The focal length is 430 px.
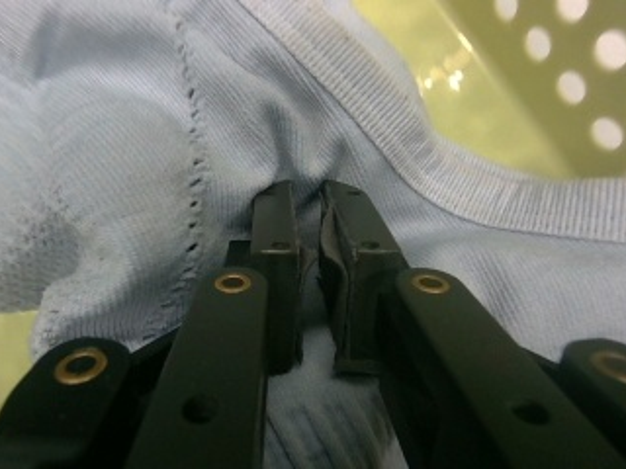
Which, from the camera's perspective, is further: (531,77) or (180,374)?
(531,77)

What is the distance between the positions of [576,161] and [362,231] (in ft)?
0.30

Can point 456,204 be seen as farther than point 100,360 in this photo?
Yes

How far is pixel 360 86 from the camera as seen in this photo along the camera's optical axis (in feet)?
0.34

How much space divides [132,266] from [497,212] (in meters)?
0.09

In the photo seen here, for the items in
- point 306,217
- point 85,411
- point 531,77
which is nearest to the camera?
point 85,411

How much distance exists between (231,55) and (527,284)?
86mm

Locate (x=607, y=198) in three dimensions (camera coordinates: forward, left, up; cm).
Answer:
(11.2, -7.3, 0.9)

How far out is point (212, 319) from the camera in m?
0.06

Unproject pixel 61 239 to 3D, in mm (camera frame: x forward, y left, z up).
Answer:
(97, 60, -1)

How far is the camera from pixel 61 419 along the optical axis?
50 millimetres

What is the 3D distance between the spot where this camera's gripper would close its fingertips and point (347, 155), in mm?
20

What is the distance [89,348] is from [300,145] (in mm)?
64

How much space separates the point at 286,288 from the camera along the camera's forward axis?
7.9 centimetres

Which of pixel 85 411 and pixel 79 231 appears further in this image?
pixel 79 231

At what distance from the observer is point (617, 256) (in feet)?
0.36

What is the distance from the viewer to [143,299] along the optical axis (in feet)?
0.29

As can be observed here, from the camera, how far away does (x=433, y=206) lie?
11.5cm

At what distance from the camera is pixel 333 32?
99 mm

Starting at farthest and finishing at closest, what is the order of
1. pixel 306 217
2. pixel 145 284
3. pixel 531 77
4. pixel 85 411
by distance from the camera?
1. pixel 531 77
2. pixel 306 217
3. pixel 145 284
4. pixel 85 411

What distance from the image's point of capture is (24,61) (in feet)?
0.33

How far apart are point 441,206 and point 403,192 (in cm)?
1.0

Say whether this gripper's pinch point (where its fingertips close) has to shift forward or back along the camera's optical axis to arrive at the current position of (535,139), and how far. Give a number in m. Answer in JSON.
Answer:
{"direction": "forward", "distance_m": 0.032}

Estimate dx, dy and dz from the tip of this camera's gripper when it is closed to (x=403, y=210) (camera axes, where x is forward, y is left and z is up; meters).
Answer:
(0.006, -0.028, 0.002)

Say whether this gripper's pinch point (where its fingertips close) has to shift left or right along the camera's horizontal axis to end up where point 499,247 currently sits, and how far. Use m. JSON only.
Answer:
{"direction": "right", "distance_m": 0.050}

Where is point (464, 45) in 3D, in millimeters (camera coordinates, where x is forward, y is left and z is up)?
(146, -50, 63)

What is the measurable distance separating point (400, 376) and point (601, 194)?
0.08 m
